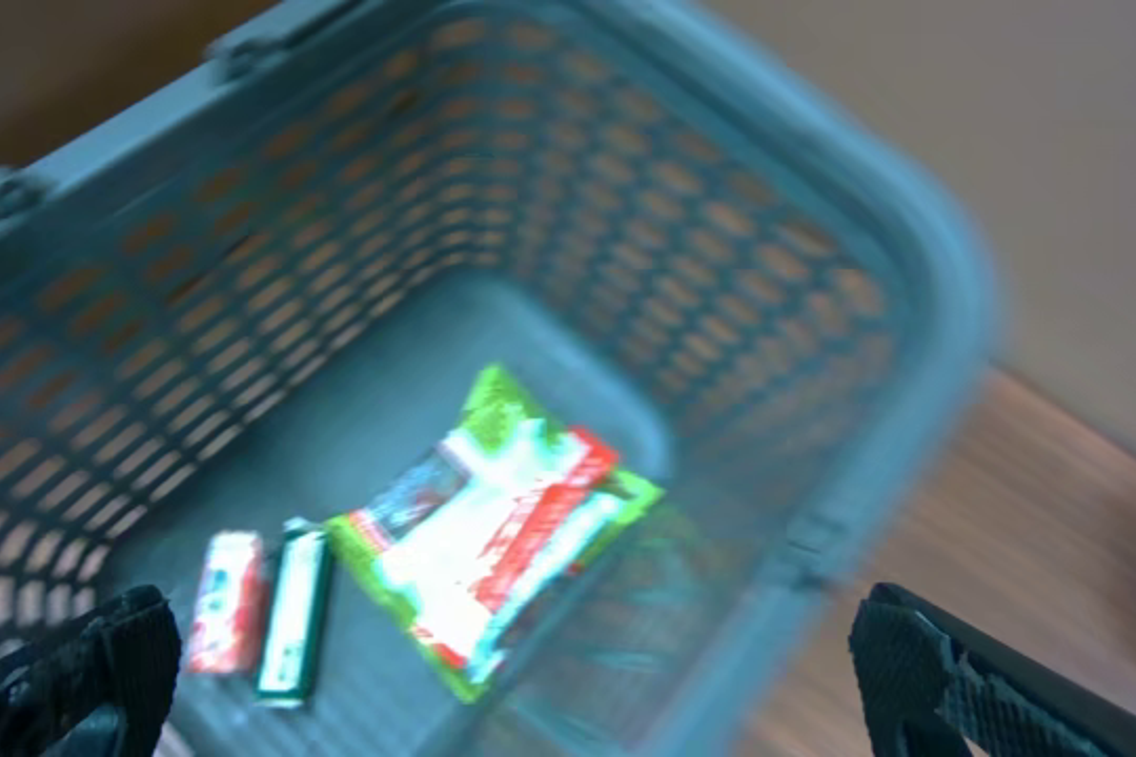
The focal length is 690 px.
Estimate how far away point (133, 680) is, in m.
0.085
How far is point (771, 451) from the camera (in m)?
0.418
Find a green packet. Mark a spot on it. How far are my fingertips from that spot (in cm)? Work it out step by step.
Where the fingertips would meet: at (512, 622), depth ~ 9.5 cm
Green packet: at (505, 444), depth ~ 44.4 cm
Forward = object depth - fingertip depth = 44.4 - 9.5 = 34.9 cm
Right of the fingertips ~ -0.8 cm
Down from the fingertips ~ 0.8 cm
Total distance = sqrt(forward**2 + right**2 + down**2) = sqrt(34.9**2 + (-0.8)**2 + 0.8**2) = 34.9 cm
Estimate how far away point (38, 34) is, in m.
0.344
